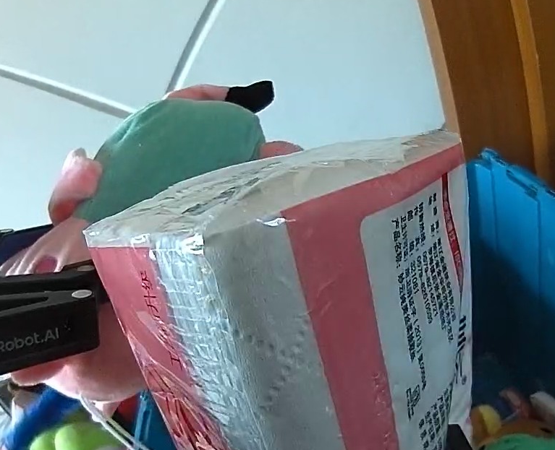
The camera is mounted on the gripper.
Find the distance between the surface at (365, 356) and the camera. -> The depth of the surface at (365, 356) is 7.1 cm.
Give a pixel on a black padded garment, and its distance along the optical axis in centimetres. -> I don't see a black padded garment.
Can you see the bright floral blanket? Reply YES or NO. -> NO
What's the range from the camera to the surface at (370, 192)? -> The distance from the camera to the surface at (370, 192) is 7.2 cm.
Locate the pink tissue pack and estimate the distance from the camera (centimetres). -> (315, 358), 6.6 cm
